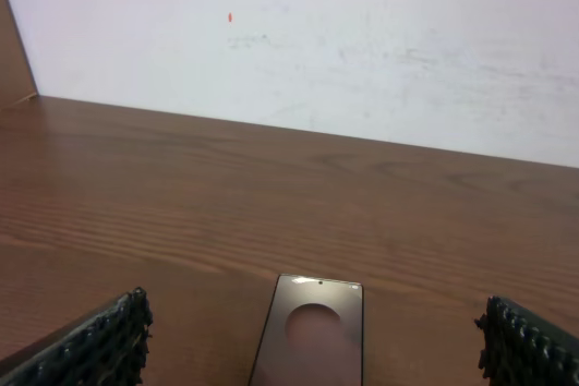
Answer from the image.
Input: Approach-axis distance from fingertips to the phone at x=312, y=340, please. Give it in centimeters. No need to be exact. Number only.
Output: 12
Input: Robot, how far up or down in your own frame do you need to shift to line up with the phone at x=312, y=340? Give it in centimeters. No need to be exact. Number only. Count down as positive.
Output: 15
